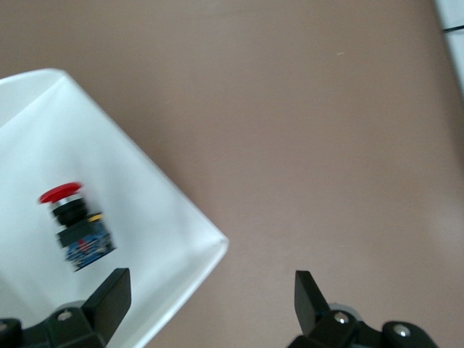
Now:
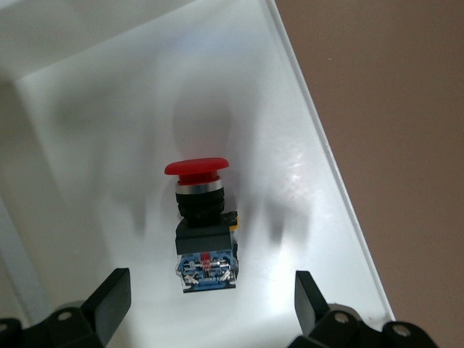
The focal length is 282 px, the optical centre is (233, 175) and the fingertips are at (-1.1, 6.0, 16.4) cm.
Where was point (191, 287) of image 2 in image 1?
[78, 266]
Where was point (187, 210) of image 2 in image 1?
[61, 218]
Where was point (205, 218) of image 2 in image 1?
[74, 218]
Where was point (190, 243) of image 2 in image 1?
[68, 237]
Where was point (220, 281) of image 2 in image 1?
[96, 254]
